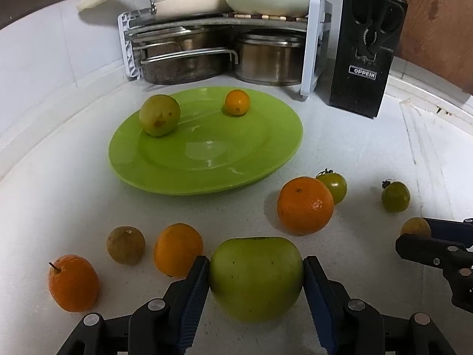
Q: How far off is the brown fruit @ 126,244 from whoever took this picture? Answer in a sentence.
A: The range from the camera to the brown fruit @ 126,244 is 13.7 cm.
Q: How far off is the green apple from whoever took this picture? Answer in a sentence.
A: The range from the camera to the green apple is 9.7 cm.
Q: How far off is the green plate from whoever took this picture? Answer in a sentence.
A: The range from the camera to the green plate is 21.0 cm.
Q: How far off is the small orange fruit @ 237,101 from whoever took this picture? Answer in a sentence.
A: The range from the camera to the small orange fruit @ 237,101 is 26.5 cm.
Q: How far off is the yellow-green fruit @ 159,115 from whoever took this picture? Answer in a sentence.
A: The range from the camera to the yellow-green fruit @ 159,115 is 22.2 cm.
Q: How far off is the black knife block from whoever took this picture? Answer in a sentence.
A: The range from the camera to the black knife block is 24.7 cm.
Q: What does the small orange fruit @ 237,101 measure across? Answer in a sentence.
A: The small orange fruit @ 237,101 measures 3.2 cm across.
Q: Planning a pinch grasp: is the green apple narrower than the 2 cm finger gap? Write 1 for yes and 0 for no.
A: 0
